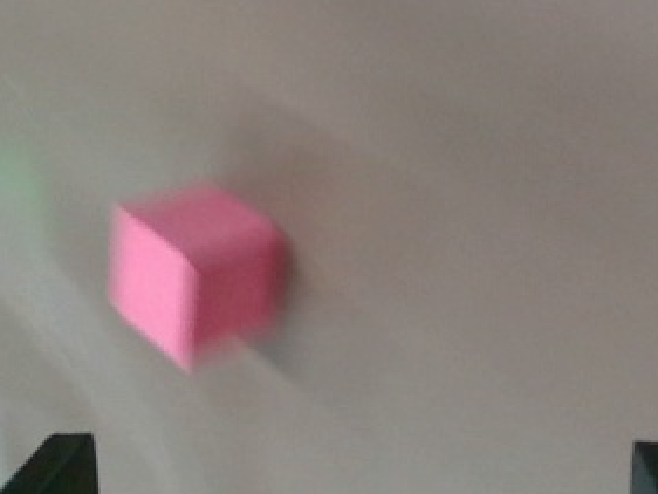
gripper aperture needed for the block at pixel (195, 256), in cm? Return JSON.
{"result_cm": 9.1}
